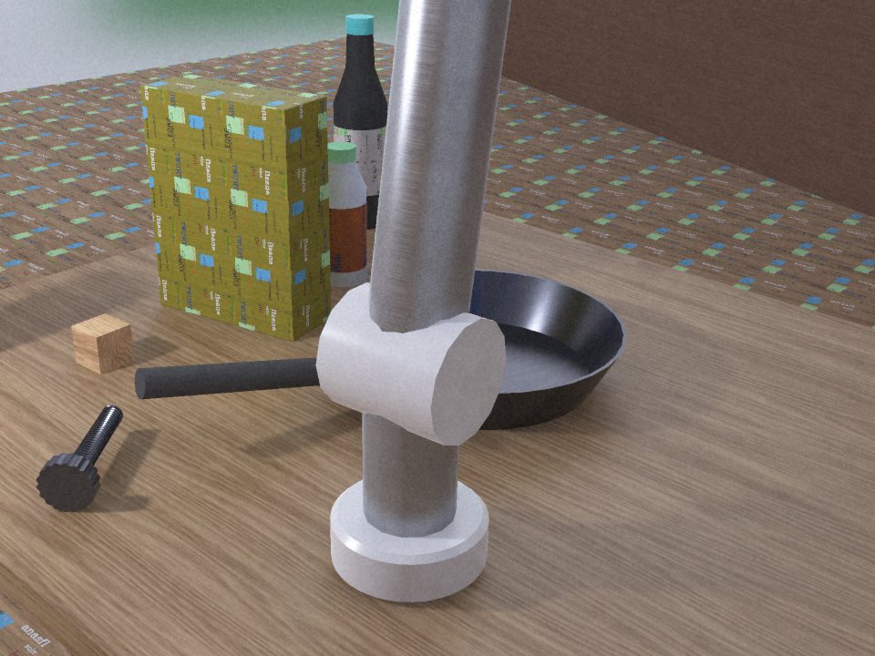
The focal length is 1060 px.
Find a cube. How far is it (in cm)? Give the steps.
Pixel: (102, 343)
Opposite edges: (74, 347), (131, 340)
Size in the image = √((131 − 74)² + (347 − 340)²) = 57 px
Physical size ≈ 4.7 cm
Depth = focal length × physical size / size in the image = 1060 × 4.7 / 57 = 87.4 cm
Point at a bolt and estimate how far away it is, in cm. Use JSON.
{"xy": [77, 469], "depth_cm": 68.8}
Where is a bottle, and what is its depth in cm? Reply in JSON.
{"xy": [362, 108], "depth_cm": 114.9}
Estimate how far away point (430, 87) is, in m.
0.537
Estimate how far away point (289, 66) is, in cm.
620.3
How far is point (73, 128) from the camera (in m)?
4.833
